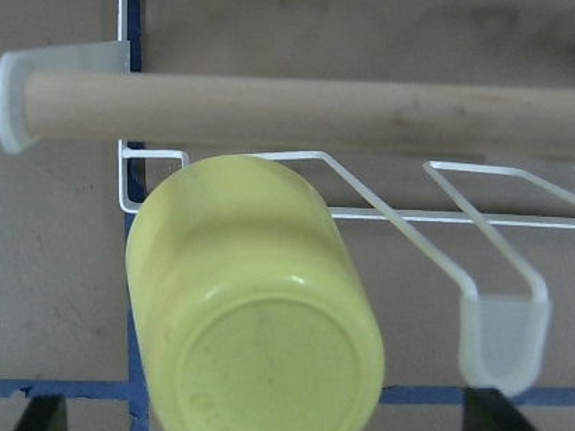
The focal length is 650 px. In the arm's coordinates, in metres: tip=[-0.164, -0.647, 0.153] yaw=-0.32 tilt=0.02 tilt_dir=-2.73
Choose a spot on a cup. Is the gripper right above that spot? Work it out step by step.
Cup: at (252, 319)
Going straight down, the gripper lands at: (260, 405)
Offset right in the picture: about -0.002 m
Offset up in the picture: about 0.027 m
Picture right, in the arm's axes = (cos(yaw), sin(yaw)) = (cos(-0.32), sin(-0.32)) = (0.949, -0.315)
Picture up, in the arm's axes = (-sin(yaw), cos(yaw)) = (0.315, 0.949)
Move = offset right * picture right + offset up * picture up = -0.002 * (0.949, -0.315) + 0.027 * (0.315, 0.949) = (0.007, 0.026) m
Target = tip + move = (-0.164, -0.647) + (0.007, 0.026) = (-0.157, -0.621) m
Length of the move = sqrt(0.007^2 + 0.026^2) = 0.027 m
Lined up (within 0.02 m)? 0.027 >= 0.02, so no
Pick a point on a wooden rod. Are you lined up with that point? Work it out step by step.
Wooden rod: at (322, 112)
Going straight down, the gripper lands at: (260, 405)
Offset right in the picture: about 0.011 m
Offset up in the picture: about 0.073 m
Picture right, in the arm's axes = (cos(yaw), sin(yaw)) = (cos(-0.32), sin(-0.32)) = (0.949, -0.315)
Picture up, in the arm's axes = (-sin(yaw), cos(yaw)) = (0.315, 0.949)
Move = offset right * picture right + offset up * picture up = 0.011 * (0.949, -0.315) + 0.073 * (0.315, 0.949) = (0.033, 0.066) m
Target = tip + move = (-0.164, -0.647) + (0.033, 0.066) = (-0.131, -0.581) m
Length of the move = sqrt(0.033^2 + 0.066^2) = 0.074 m
Lined up (within 0.02 m)? 0.074 >= 0.02, so no
